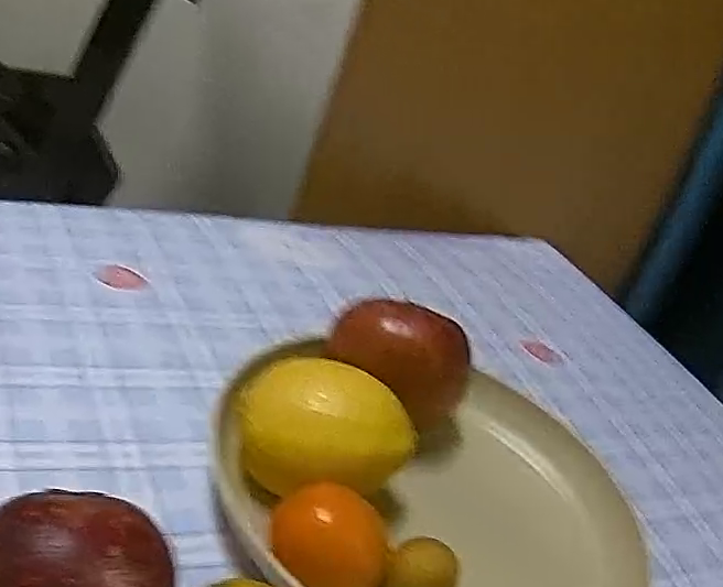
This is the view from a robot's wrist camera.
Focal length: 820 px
| more distant of the point at <595, 142> / the point at <429, 269> | The point at <595, 142> |
| more distant of the point at <494, 525> / the point at <100, 78> | The point at <100, 78> |
| more distant of the point at <537, 155> / the point at <279, 122> | The point at <279, 122> |
